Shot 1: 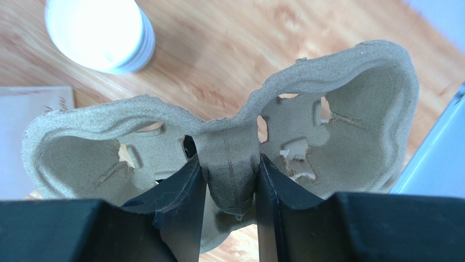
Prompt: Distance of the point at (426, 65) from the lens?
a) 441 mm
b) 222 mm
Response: a)

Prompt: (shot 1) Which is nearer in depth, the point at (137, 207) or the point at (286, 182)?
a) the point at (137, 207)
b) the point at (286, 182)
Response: a)

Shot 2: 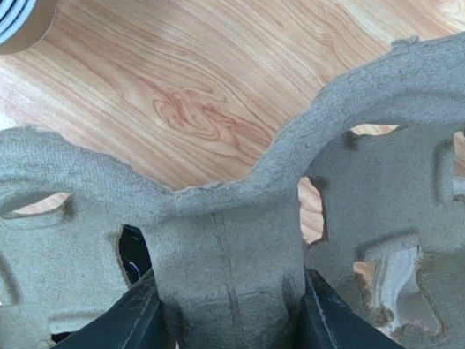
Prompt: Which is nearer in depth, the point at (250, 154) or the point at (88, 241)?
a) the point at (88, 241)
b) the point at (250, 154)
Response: a)

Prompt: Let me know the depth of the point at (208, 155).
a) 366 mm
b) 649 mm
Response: a)

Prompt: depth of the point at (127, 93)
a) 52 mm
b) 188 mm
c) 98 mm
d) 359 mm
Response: d)

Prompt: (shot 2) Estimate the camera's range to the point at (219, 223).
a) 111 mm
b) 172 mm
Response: a)

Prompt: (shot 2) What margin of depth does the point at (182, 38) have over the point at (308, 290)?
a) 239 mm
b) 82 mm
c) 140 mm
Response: a)

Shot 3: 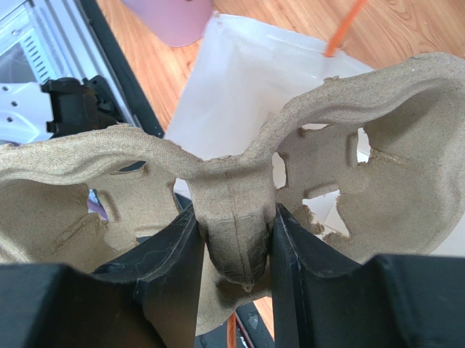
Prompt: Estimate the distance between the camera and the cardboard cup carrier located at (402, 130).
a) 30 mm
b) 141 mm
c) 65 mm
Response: b)

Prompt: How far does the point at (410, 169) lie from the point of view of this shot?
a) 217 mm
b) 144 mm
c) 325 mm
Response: b)

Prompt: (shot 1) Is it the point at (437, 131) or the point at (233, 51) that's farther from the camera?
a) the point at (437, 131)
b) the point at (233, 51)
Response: a)

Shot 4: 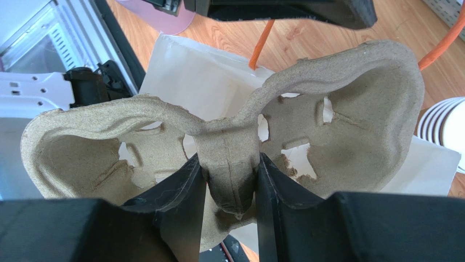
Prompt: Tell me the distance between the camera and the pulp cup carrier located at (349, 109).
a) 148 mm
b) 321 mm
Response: a)

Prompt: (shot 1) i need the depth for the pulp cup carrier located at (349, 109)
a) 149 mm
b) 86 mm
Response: a)

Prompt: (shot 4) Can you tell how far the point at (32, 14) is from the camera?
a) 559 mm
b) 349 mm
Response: a)

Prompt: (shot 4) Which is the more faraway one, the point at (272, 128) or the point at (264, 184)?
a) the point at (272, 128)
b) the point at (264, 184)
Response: a)

